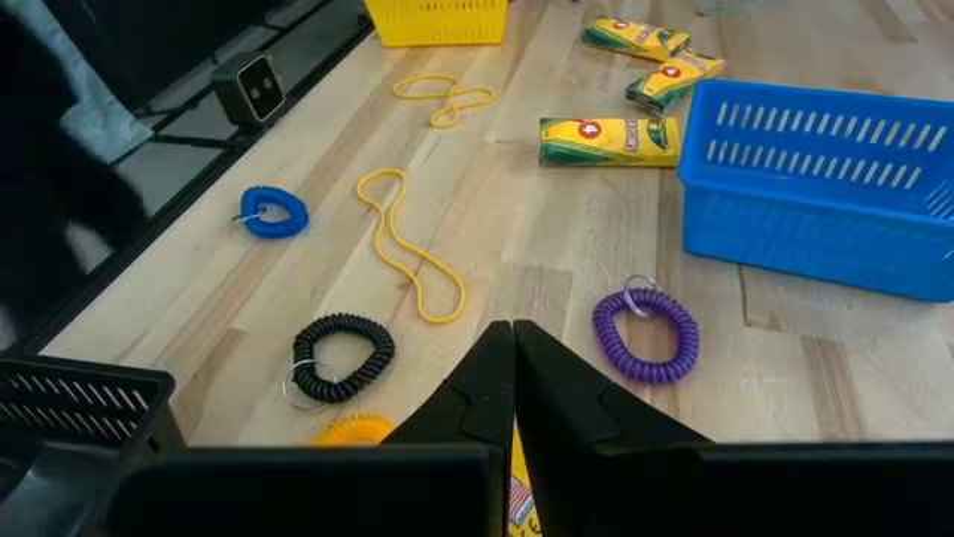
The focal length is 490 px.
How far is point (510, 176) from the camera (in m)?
0.349
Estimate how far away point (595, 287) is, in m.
0.274
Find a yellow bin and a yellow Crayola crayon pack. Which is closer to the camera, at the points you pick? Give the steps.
Yellow bin: at (415, 23), depth ~ 49.3 cm
Yellow Crayola crayon pack: at (582, 142), depth ~ 33.2 cm
Compare the depths: 33.2 < 49.3
Closer: yellow Crayola crayon pack
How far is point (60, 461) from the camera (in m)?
0.223
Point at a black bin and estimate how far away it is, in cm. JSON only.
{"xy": [87, 419], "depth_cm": 21.1}
